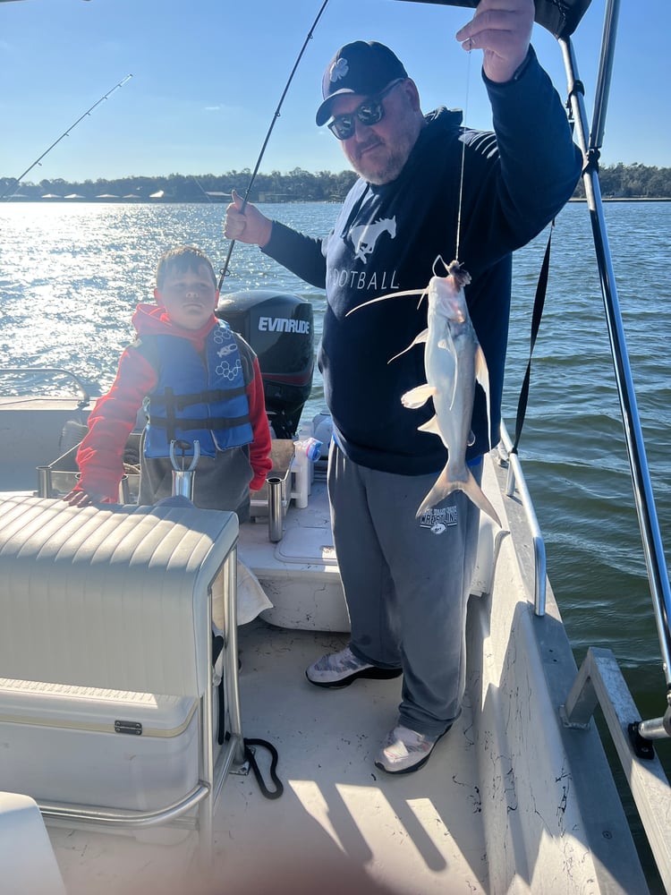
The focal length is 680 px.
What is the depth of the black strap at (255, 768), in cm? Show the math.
Edge pixels: (258, 738), (268, 800)
Actual span: about 22.4 cm
Span in the image = sqrt((268 - 258)^2 + (800 - 738)^2) = 63 px
Distance = focal length * actual span / span in the image = 680 * 22.4 / 63 = 241.8 cm
